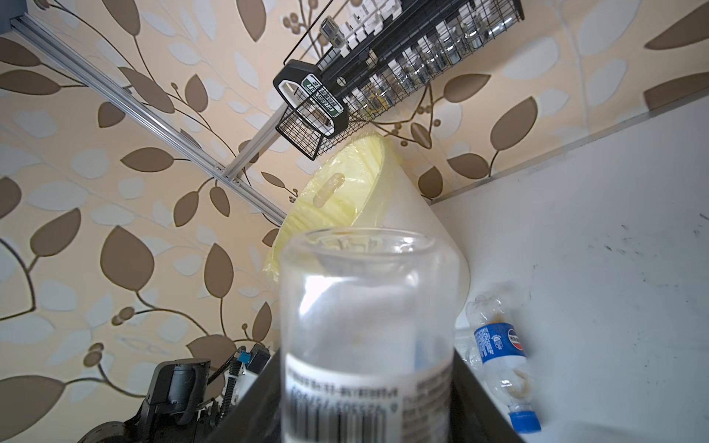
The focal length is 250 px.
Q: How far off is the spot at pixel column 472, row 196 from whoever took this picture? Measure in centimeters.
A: about 59.7 cm
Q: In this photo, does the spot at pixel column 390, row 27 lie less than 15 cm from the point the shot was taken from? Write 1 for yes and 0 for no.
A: 0
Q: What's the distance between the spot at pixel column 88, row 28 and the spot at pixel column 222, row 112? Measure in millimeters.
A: about 315 mm
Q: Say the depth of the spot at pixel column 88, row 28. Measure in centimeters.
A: about 57.3 cm
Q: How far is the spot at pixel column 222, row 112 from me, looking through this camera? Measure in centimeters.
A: about 65.4 cm
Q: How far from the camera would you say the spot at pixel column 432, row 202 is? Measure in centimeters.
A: about 68.7 cm
